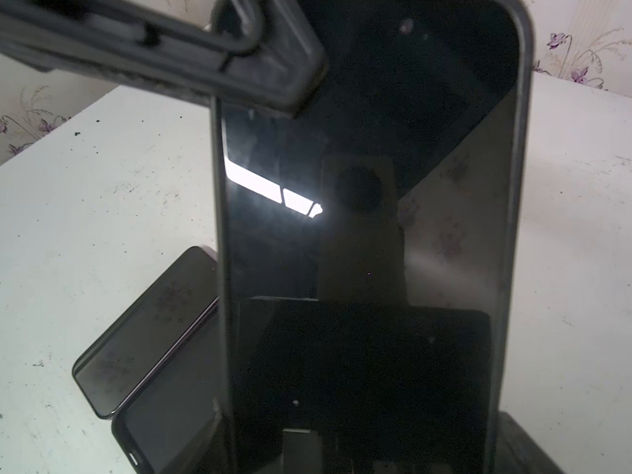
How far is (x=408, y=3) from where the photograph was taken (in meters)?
0.070

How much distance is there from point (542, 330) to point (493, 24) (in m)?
0.251

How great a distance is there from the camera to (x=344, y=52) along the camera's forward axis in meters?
0.075

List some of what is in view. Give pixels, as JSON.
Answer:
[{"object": "phone", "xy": [368, 233]}]

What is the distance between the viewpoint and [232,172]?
0.081 metres

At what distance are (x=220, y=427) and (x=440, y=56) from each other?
103mm

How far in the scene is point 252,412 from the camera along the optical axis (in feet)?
0.279

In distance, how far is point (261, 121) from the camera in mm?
79

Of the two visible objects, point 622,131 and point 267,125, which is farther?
point 622,131

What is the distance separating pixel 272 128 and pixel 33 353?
1.276 ft

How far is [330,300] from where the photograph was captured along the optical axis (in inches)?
3.15

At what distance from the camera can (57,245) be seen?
0.418 meters

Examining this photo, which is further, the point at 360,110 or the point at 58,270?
the point at 58,270

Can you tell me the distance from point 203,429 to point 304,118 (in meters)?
0.079

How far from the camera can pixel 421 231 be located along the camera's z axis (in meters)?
0.075

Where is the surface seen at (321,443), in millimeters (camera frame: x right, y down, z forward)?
(2, 50, 83)

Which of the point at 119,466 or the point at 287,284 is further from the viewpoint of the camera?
the point at 119,466

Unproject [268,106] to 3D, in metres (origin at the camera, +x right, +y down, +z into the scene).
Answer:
(-0.010, -0.027, 0.073)
